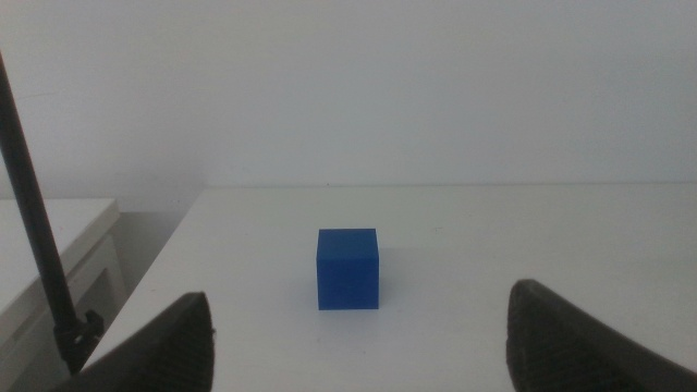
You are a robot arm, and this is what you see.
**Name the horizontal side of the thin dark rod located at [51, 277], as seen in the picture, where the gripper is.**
right

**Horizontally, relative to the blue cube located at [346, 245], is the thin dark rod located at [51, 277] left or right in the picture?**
left

